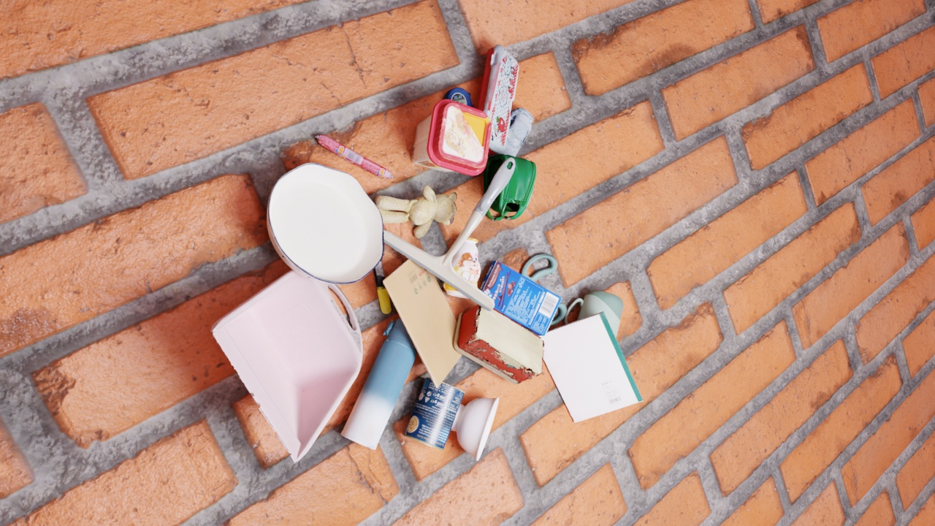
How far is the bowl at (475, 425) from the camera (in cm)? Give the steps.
Endpoints: (498, 397), (475, 459)
Physical size ≈ 11.9 cm
Size in pixels = sqrt((498 - 475)^2 + (459 - 397)^2) = 66 px
Focal length ≈ 670 px
Distance from the camera = focal length * physical size / size in pixels = 670 * 11.9 / 66 = 120.8 cm
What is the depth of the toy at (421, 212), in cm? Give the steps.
Endpoints: (379, 211), (456, 196)
Physical size ≈ 13.9 cm
Size in pixels = sqrt((456 - 379)^2 + (211 - 196)^2) = 78 px
Distance from the camera = focal length * physical size / size in pixels = 670 * 13.9 / 78 = 119.4 cm
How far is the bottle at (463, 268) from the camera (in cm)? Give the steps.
Endpoints: (476, 238), (453, 296)
Physical size ≈ 11.3 cm
Size in pixels = sqrt((476 - 453)^2 + (296 - 238)^2) = 62 px
Distance from the camera = focal length * physical size / size in pixels = 670 * 11.3 / 62 = 122.1 cm
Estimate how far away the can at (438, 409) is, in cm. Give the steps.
Endpoints: (446, 383), (423, 443)
Physical size ≈ 11.3 cm
Size in pixels = sqrt((446 - 423)^2 + (443 - 383)^2) = 64 px
Distance from the camera = focal length * physical size / size in pixels = 670 * 11.3 / 64 = 118.3 cm
